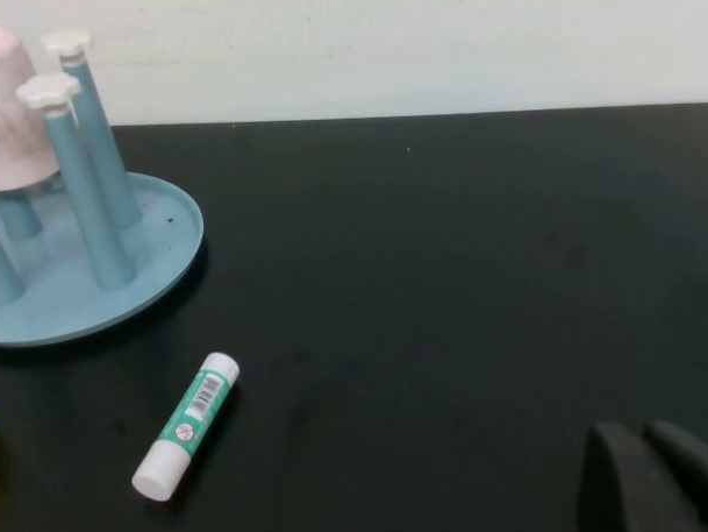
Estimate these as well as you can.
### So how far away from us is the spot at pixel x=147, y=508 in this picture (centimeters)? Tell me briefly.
27.5 centimeters, roughly.

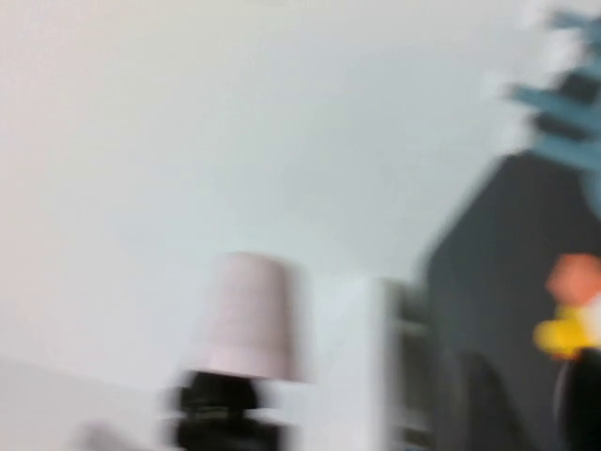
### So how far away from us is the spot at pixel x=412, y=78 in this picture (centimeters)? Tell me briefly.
58.6 centimeters, roughly.

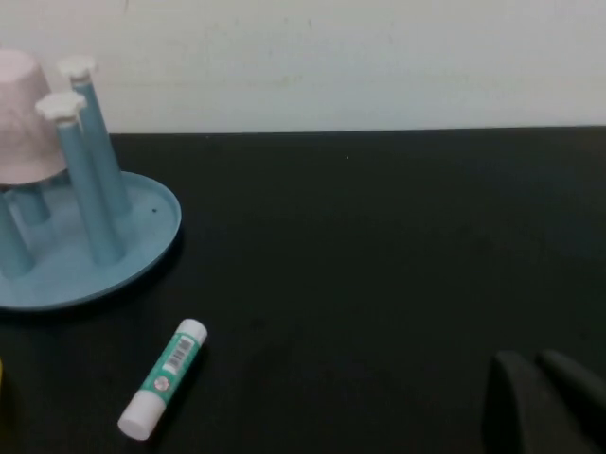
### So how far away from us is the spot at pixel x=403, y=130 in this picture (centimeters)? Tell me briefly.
52.8 centimeters, roughly.

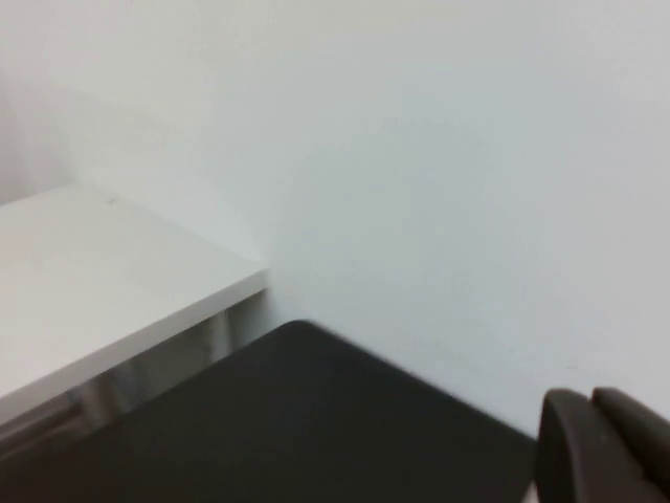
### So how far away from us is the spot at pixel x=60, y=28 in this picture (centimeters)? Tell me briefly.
100.8 centimeters, roughly.

